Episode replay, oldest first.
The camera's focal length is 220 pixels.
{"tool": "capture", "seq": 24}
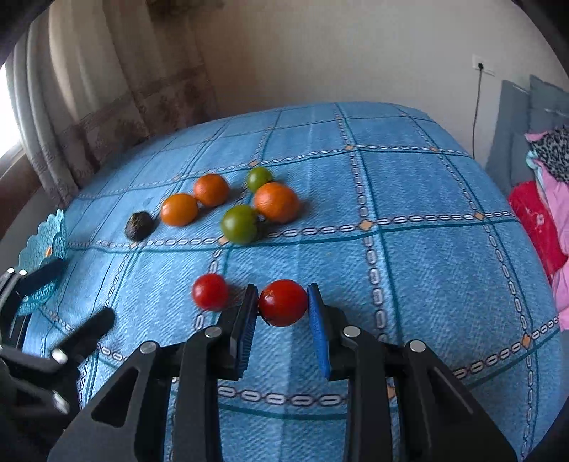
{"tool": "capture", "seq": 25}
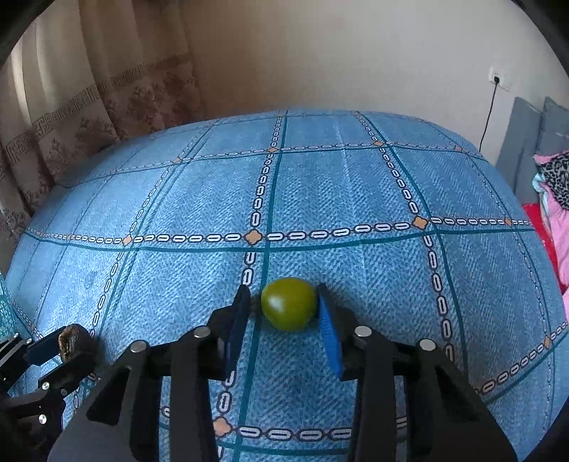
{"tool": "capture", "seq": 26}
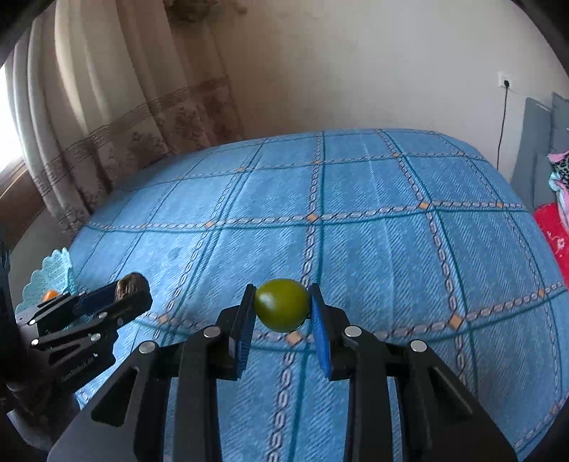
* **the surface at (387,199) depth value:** 223 millimeters.
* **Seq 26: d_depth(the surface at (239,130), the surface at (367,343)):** 981 millimeters.
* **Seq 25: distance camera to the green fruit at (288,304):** 105 millimeters.
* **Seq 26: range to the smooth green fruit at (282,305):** 100 millimeters.
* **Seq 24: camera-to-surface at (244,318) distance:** 90 millimeters.
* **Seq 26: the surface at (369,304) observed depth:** 151 millimeters.
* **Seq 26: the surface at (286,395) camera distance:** 117 millimeters.
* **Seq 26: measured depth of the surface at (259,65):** 799 millimeters.
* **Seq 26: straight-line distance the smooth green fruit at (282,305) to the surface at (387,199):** 184 millimeters.
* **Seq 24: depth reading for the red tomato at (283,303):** 111 millimeters.
